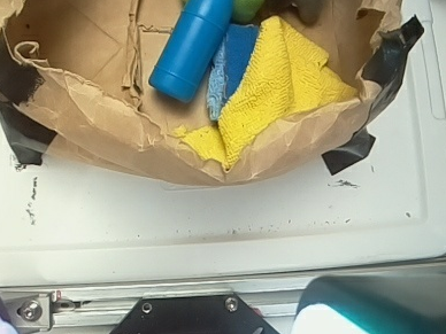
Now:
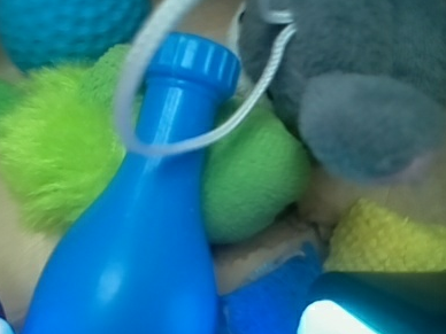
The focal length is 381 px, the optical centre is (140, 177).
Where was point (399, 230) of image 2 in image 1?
[291, 27]
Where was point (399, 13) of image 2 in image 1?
out of view
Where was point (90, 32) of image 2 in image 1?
out of view
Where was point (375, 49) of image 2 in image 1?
out of view
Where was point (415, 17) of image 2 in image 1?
out of view
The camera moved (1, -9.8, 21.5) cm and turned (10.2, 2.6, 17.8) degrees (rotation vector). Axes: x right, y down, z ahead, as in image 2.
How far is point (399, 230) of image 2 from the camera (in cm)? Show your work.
Same point in image 1: (291, 27)
Lens distortion: too large to triangulate
Depth by eye ≈ 8.0 cm
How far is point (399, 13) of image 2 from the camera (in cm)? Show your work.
Same point in image 1: out of view, so can't triangulate
Depth by eye ≈ 6.8 cm
